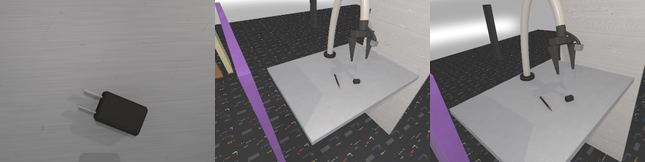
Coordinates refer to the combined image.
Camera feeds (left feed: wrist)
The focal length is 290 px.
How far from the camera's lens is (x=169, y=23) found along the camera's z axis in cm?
24.0

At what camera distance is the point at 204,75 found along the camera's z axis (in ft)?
0.795

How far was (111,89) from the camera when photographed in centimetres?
23.3

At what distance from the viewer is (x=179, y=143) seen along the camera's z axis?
23.8 centimetres

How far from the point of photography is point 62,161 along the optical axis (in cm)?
22.7

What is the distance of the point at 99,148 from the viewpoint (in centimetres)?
23.1

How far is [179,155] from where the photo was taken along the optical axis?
238 mm

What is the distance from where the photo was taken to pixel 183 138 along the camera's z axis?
0.239 m

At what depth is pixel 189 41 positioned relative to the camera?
24.2 cm
